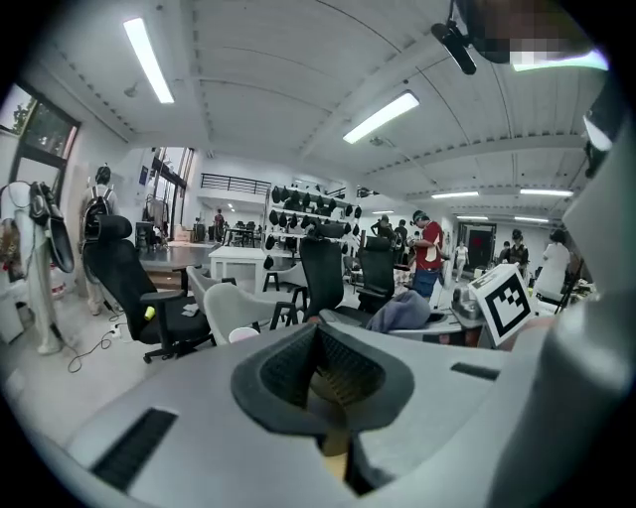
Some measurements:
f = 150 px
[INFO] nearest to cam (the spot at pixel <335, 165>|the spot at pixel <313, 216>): The spot at pixel <313, 216>
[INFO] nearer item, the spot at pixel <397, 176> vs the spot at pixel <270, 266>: The spot at pixel <270, 266>
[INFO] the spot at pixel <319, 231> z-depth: 1.09 meters
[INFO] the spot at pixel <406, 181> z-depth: 3.76 meters
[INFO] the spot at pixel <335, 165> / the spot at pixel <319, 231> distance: 3.27 meters
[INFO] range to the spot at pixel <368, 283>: 1.59 meters
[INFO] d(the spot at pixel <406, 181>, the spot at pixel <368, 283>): 3.83 meters
